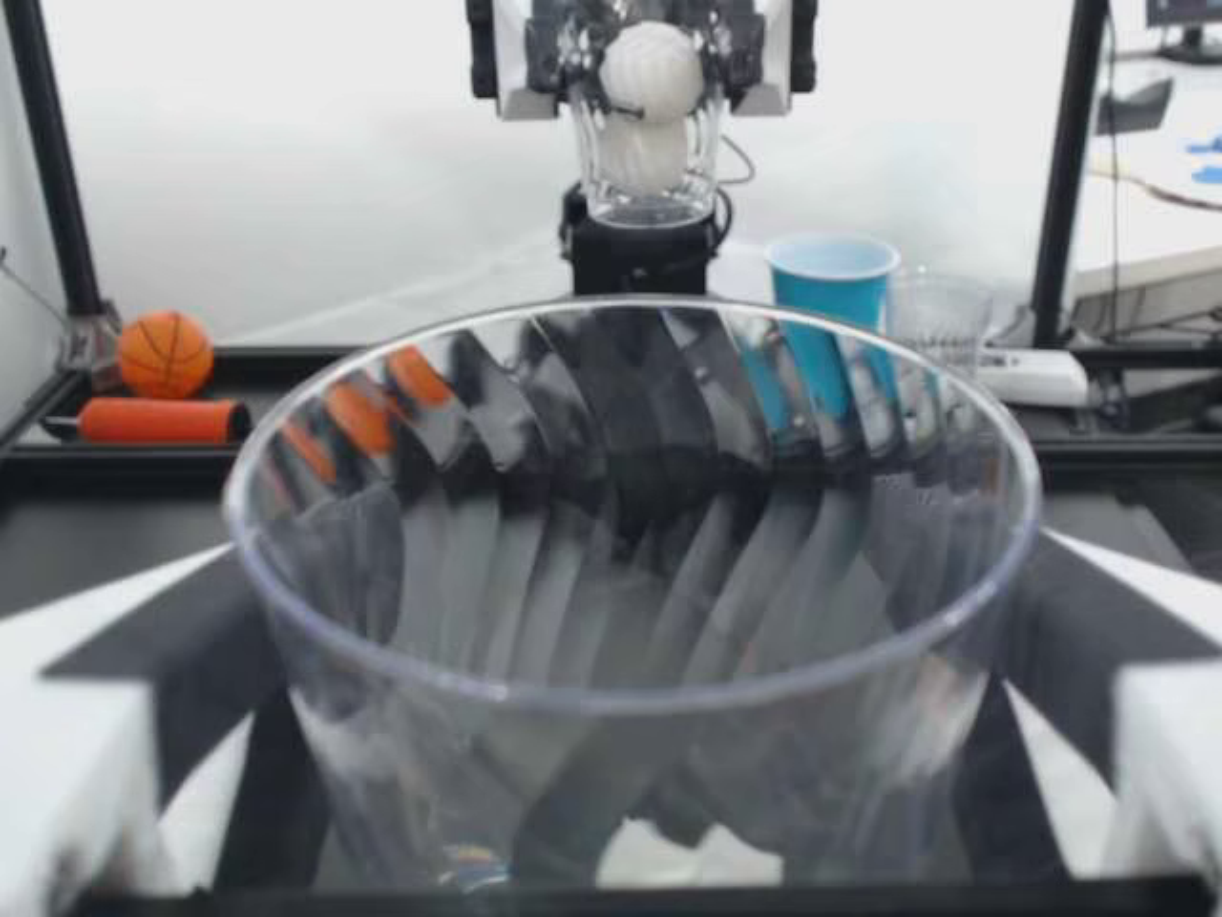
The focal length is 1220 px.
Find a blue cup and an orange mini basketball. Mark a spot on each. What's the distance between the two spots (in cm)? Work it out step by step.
Blue cup: at (831, 287), depth ≈ 82.3 cm
Orange mini basketball: at (165, 352), depth ≈ 88.1 cm
Gap in the image plane ≈ 47.5 cm
Depth gap = 88.1 - 82.3 = 5.8 cm
Straight-line distance = √(gap in the image plane² + depth gap²) = √(47.5² + 5.8²) = 47.9 cm
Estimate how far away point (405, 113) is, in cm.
101.6
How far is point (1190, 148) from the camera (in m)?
1.442
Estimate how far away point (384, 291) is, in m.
1.075
